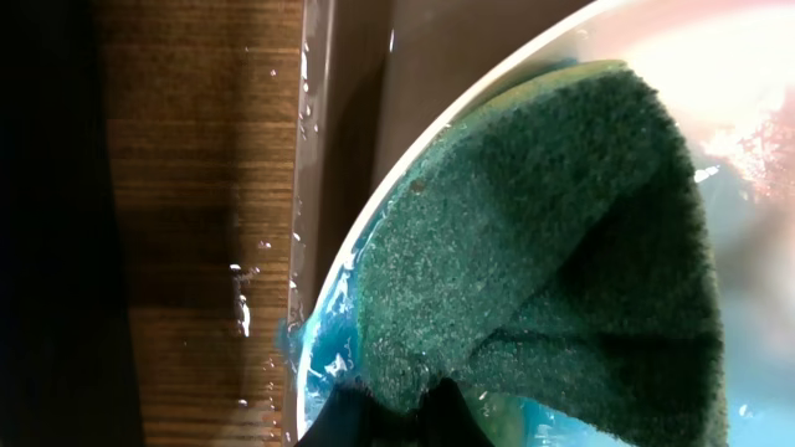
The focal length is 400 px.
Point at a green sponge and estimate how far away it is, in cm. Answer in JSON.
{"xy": [537, 283], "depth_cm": 8.4}
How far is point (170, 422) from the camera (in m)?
0.111
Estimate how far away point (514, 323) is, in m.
0.085
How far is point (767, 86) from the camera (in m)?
0.087
